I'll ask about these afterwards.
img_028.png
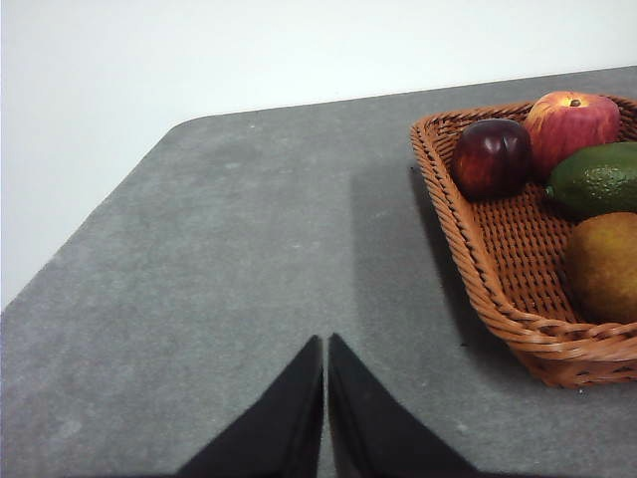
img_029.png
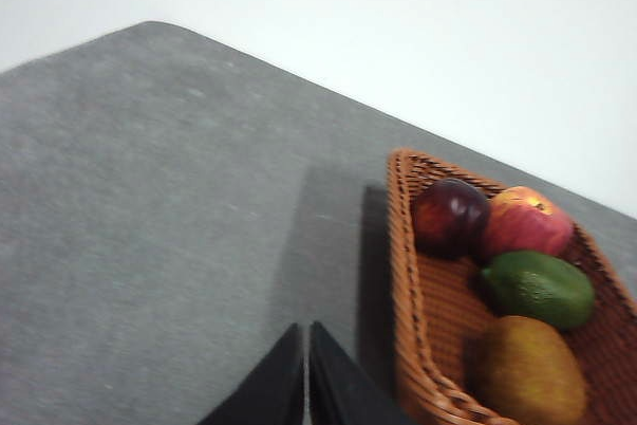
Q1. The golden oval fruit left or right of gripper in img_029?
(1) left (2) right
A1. 2

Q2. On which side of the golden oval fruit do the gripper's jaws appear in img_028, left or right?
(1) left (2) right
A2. 1

